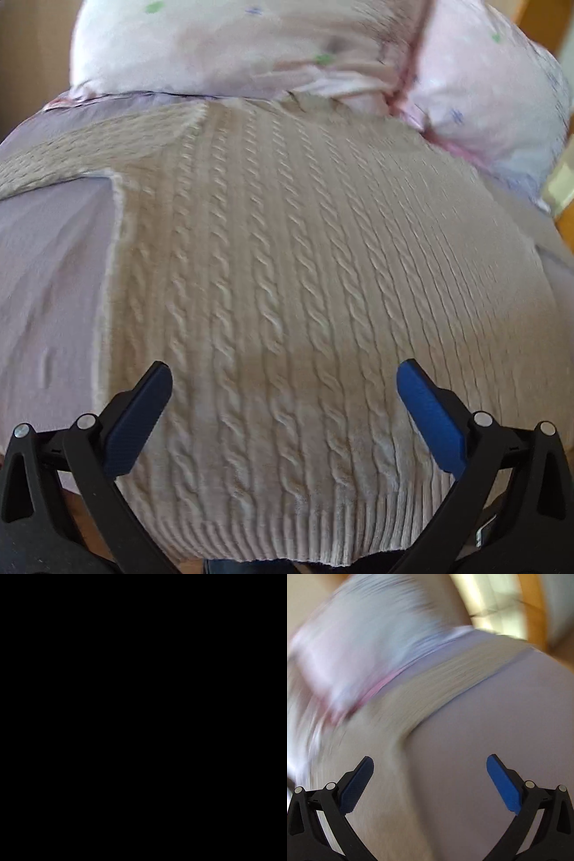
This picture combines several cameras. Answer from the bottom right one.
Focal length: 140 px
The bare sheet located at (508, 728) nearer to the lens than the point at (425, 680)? yes
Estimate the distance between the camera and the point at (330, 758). 31.4 cm
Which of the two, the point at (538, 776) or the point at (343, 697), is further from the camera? the point at (343, 697)
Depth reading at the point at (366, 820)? 17.4 cm
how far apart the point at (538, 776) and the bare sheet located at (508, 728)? 7.7 cm
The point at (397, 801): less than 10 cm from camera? no
